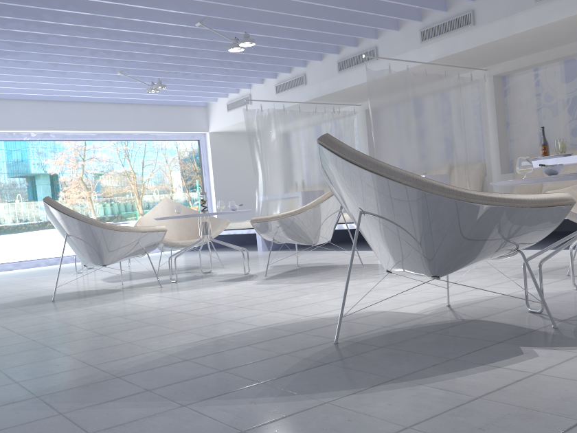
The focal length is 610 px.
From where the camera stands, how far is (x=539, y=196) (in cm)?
197

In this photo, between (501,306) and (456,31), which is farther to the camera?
(456,31)

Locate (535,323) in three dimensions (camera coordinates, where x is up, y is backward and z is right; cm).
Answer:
(-39, -221, 91)

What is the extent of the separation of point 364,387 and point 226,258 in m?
5.66

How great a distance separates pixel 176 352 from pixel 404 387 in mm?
1008

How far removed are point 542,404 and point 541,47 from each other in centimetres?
600

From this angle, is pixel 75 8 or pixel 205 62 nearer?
pixel 75 8

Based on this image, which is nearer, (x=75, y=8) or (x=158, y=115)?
(x=75, y=8)

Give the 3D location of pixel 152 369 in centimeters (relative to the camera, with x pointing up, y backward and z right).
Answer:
(-52, -206, -46)

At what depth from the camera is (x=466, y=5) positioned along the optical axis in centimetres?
630

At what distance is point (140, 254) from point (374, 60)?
161 inches

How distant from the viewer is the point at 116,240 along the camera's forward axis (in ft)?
14.5

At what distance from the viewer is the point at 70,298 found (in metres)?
4.48

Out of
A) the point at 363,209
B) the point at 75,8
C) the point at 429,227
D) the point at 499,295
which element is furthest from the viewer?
the point at 75,8

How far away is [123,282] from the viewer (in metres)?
5.34

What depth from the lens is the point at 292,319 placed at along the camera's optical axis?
108 inches

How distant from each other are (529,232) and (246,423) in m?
1.20

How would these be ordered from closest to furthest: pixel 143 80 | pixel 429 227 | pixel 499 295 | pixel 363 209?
pixel 429 227 < pixel 363 209 < pixel 499 295 < pixel 143 80

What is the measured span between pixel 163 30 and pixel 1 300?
320 centimetres

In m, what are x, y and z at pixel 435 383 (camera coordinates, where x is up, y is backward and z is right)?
(-0.44, -1.61, 0.39)

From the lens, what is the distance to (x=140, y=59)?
7398 mm

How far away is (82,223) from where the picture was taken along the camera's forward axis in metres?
4.35

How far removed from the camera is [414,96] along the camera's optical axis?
6.51 m
